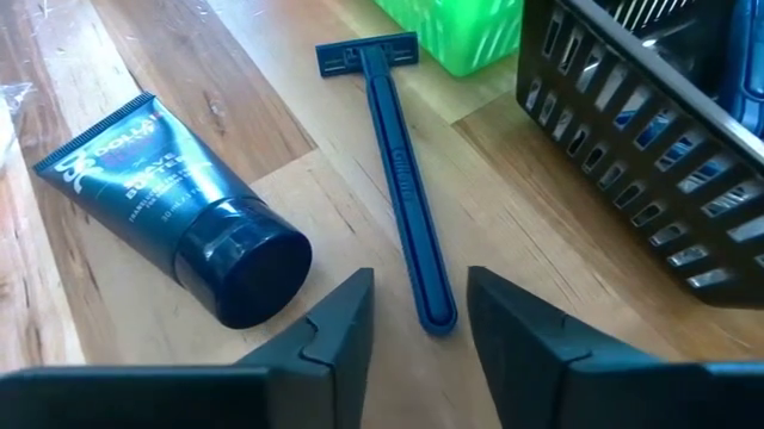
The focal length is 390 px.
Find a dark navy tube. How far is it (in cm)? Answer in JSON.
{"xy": [136, 171], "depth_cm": 11.0}
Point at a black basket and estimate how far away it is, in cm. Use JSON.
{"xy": [603, 93], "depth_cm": 9.7}
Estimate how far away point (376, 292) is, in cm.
11.0
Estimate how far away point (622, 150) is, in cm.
10.1
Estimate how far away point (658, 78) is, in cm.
8.1
